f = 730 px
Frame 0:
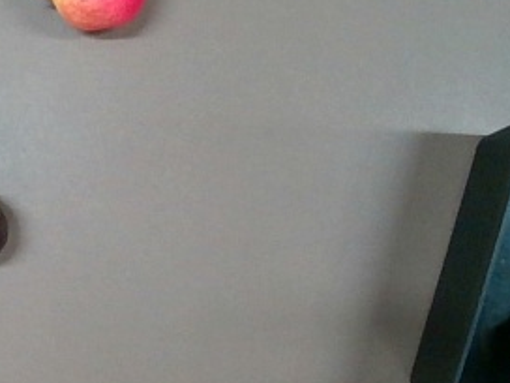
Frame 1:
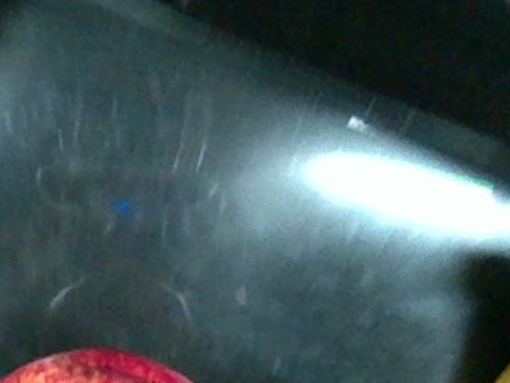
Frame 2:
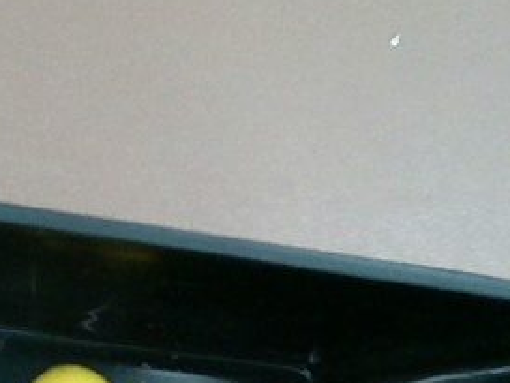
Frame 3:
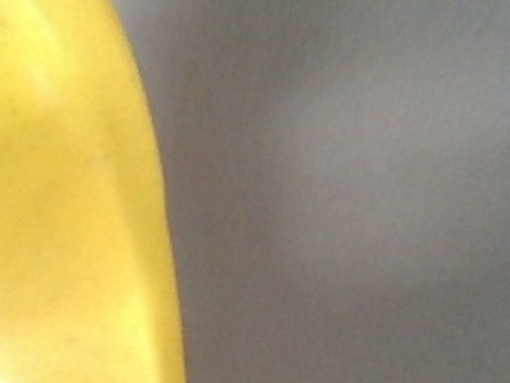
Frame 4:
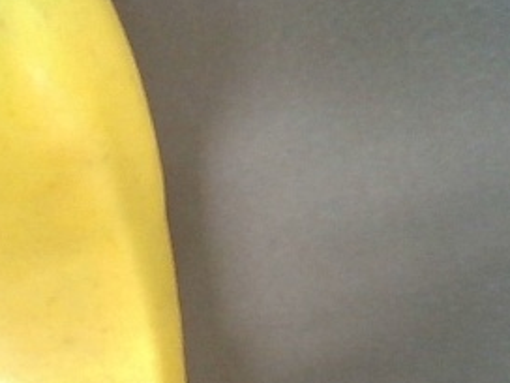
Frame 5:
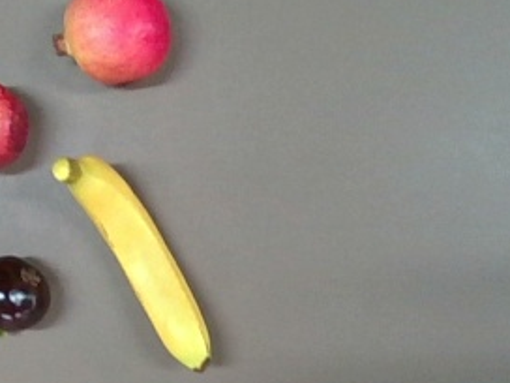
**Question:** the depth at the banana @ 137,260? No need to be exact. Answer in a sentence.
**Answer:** The z-distance from the camera to the banana @ 137,260 is 21 inches.

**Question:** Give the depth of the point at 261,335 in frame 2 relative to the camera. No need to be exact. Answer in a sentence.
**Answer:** In camera coordinates, the point at 261,335 in frame 2 has a depth of 7 inches.

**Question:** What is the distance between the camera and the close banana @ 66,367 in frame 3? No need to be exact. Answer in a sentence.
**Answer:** The range from the camera to the close banana @ 66,367 in frame 3 is 4 inches.

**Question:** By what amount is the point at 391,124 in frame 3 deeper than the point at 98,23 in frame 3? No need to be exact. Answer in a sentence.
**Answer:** Depth-wise, the point at 391,124 in frame 3 exceeds the point at 98,23 in frame 3 by 3 inches.

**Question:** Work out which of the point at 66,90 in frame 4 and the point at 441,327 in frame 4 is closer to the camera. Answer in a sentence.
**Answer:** Comparing the point at 66,90 in frame 4 and the point at 441,327 in frame 4, the smaller distance from the camera belongs to the point at 66,90 in frame 4.

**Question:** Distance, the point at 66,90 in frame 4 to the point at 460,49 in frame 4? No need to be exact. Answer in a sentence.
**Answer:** Between the point at 66,90 in frame 4 and the point at 460,49 in frame 4, the distance is 3 inches.

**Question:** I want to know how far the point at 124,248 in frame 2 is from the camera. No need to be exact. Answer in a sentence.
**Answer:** The point at 124,248 in frame 2 is at a depth of 5 inches.

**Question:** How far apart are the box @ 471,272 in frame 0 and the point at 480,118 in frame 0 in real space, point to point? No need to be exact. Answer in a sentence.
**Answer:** Taking depth into account, the box @ 471,272 in frame 0 and the point at 480,118 in frame 0 are 6 inches apart.

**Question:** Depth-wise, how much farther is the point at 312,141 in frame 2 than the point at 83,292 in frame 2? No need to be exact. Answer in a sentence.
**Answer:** Depth-wise, the point at 312,141 in frame 2 exceeds the point at 83,292 in frame 2 by 4 inches.

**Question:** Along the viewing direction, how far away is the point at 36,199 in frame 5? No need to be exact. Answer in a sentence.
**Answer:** The distance from the camera to the point at 36,199 in frame 5 comes out to 23 inches.

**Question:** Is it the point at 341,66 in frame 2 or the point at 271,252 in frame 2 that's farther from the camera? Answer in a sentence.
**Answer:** Of the point at 341,66 in frame 2 and the point at 271,252 in frame 2, the camera is farther from the point at 341,66 in frame 2.

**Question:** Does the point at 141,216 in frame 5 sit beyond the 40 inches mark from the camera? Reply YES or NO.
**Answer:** NO

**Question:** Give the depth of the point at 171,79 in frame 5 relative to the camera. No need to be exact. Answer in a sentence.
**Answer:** The range from the camera to the point at 171,79 in frame 5 is 23 inches.

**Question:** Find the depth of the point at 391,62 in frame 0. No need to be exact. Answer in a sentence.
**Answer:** Measured from the camera, the point at 391,62 in frame 0 is 25 inches away.

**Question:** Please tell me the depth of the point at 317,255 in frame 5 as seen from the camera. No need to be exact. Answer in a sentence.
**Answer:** In camera coordinates, the point at 317,255 in frame 5 has a depth of 23 inches.

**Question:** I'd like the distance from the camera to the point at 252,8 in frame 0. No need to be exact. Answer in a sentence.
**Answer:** The point at 252,8 in frame 0 appears at a camera distance of 25 inches.

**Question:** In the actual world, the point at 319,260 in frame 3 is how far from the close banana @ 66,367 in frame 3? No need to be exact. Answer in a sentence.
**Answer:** Between the point at 319,260 in frame 3 and the close banana @ 66,367 in frame 3, the distance is 4 inches.

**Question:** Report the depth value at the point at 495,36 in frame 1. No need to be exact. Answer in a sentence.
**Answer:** The z-distance from the camera to the point at 495,36 in frame 1 is 7 inches.

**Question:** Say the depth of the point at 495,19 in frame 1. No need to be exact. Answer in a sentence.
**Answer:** The range from the camera to the point at 495,19 in frame 1 is 6 inches.

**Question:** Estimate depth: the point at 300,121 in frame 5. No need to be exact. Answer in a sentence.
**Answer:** The point at 300,121 in frame 5 has a depth from the camera of 24 inches.

